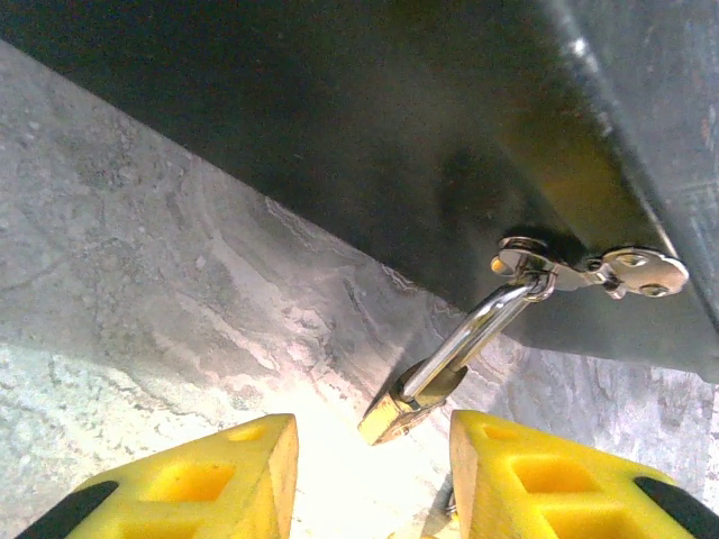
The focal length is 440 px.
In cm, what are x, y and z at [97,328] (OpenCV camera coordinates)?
(-5.5, 1.2, 9.0)

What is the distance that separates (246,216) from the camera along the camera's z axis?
11.2 cm

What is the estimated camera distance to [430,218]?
96mm

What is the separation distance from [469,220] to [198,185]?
0.063 meters

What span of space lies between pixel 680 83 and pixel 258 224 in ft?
0.302

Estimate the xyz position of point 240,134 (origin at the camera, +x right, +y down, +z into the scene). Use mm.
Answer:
(-24, -26, 85)

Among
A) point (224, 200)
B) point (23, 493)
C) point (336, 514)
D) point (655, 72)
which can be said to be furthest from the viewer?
point (336, 514)

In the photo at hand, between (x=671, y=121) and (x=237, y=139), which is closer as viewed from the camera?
(x=671, y=121)

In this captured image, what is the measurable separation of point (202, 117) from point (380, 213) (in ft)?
0.140

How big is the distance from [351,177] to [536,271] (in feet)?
0.148

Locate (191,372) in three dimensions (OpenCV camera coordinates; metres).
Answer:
(-0.041, 0.024, 0.104)

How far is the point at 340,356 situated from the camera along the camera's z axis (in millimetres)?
134

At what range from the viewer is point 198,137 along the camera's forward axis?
0.305 feet

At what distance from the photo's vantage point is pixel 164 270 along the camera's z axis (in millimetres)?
99

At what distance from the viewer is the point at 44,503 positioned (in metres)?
0.085

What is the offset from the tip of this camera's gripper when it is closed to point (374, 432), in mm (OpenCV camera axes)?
(2, 13, 38)

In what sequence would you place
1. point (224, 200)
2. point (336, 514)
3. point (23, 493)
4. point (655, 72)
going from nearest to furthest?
point (655, 72) < point (23, 493) < point (224, 200) < point (336, 514)

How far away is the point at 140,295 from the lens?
0.314 feet

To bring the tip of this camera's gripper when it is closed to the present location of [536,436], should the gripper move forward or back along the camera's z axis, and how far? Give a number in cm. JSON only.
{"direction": "back", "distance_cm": 1.7}

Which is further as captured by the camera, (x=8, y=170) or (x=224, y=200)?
(x=224, y=200)

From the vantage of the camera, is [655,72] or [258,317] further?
[258,317]

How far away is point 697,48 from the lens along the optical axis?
0.253 feet

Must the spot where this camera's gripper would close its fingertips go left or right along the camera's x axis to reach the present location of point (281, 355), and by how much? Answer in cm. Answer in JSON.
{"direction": "left", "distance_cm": 2.4}

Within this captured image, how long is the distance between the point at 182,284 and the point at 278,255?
0.087 feet

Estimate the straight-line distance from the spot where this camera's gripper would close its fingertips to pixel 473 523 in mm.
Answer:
27

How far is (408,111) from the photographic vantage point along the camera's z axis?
6.1 cm

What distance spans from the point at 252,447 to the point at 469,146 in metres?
0.059
